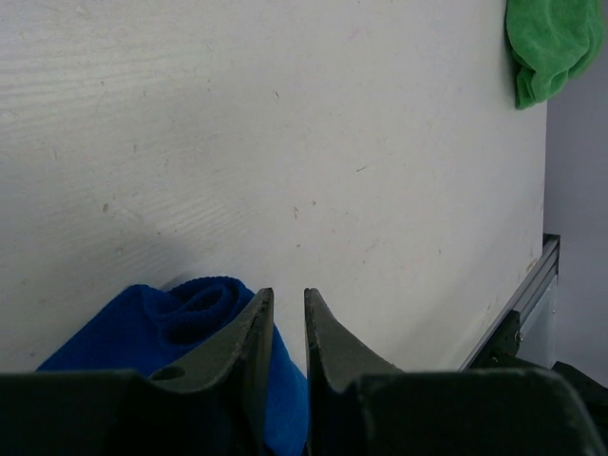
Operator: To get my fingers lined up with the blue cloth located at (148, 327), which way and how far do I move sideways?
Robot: For the blue cloth located at (148, 327): 2.4 inches left.
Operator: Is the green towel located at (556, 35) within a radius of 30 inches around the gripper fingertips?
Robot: yes
